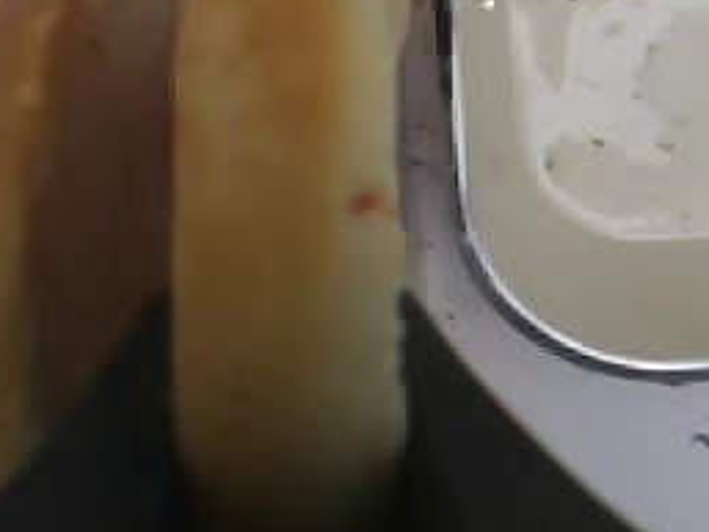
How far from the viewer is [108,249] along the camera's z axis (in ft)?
0.449

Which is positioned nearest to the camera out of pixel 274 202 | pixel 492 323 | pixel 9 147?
pixel 274 202

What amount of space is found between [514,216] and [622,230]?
0.018 meters

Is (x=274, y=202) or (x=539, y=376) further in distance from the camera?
(x=539, y=376)

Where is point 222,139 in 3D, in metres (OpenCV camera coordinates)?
(-0.009, -0.008, 0.087)

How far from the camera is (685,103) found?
204 millimetres

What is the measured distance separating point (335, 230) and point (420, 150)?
0.126 metres

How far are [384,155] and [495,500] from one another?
0.075ft

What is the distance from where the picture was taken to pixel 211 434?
0.298ft

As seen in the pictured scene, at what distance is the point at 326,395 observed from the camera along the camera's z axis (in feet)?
0.293

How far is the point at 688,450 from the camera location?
0.234m

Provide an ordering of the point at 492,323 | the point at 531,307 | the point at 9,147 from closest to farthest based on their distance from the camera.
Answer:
1. the point at 9,147
2. the point at 531,307
3. the point at 492,323

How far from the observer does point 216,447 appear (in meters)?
0.091

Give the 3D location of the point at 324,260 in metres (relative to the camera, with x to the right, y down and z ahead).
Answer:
(-0.002, 0.000, 0.087)

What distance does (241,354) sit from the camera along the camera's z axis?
0.089m

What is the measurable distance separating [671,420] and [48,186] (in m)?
0.135

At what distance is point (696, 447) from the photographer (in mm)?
234

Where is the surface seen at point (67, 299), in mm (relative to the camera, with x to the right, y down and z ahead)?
(-28, 3, 132)

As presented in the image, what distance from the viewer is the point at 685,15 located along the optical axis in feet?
0.650

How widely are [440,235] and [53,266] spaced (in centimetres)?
9.8

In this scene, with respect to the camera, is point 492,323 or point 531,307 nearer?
point 531,307

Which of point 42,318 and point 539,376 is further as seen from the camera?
point 539,376

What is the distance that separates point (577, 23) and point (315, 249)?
4.85 inches
